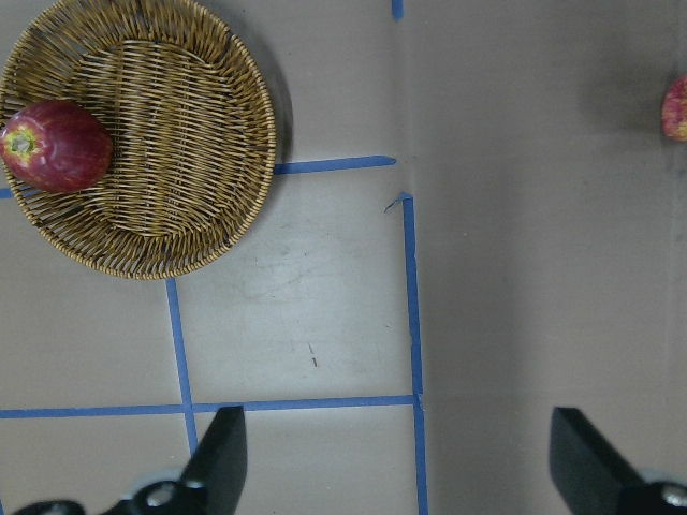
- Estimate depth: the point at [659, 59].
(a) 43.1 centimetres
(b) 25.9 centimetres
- a
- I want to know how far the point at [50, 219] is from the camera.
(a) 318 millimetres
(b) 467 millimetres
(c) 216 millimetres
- b
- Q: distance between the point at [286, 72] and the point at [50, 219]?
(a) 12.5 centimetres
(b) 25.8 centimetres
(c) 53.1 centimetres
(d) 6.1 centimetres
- b
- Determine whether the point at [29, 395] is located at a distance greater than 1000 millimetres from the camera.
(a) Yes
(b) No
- b
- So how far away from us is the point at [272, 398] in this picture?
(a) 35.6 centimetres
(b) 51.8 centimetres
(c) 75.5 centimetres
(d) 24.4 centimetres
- b
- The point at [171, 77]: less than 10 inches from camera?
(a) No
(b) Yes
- a
